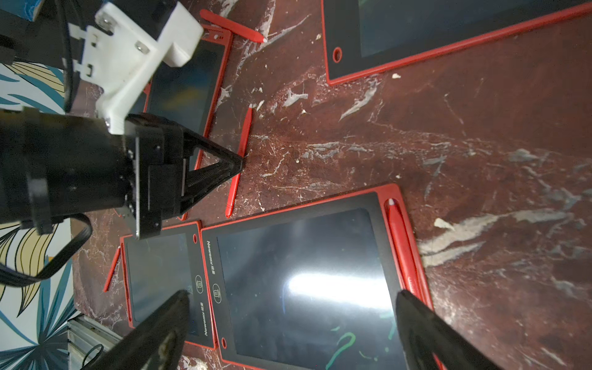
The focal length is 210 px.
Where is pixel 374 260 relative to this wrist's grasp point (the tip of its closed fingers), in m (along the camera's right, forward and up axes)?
(0.062, 0.061, -0.004)

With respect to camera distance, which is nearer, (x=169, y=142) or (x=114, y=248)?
(x=169, y=142)

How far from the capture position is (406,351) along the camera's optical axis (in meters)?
0.086

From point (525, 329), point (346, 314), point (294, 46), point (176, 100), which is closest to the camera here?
point (525, 329)

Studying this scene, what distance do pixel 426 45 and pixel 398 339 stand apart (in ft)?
0.624

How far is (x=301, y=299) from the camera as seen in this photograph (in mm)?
187

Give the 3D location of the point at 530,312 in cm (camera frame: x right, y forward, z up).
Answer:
(13.6, 11.8, -6.9)

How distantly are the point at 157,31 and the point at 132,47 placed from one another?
18 mm

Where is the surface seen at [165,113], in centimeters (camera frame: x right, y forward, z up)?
(-17.5, 29.0, 8.9)

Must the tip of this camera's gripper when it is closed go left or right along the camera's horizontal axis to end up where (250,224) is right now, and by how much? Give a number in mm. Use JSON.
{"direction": "left", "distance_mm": 43}

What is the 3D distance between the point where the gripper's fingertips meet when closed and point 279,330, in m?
0.134

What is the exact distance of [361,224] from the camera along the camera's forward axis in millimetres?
160

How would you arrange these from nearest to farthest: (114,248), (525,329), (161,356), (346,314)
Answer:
(161,356) → (525,329) → (346,314) → (114,248)

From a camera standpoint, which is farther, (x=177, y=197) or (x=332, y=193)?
(x=332, y=193)

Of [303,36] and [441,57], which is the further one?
[303,36]

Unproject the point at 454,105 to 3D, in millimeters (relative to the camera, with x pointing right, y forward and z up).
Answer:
(105, 134, 46)

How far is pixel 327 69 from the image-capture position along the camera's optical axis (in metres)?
0.172

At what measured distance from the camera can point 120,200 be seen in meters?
0.135

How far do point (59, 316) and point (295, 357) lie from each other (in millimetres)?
686

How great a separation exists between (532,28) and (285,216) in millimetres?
195

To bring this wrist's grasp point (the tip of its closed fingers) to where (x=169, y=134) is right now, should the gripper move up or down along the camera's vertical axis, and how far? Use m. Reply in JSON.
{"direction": "up", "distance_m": 0.077}

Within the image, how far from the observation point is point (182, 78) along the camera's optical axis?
0.883 feet

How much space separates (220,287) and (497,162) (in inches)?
10.46

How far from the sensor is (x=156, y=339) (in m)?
0.073

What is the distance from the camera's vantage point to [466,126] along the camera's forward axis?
131 millimetres

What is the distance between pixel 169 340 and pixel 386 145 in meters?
0.162

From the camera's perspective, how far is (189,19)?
0.139 m
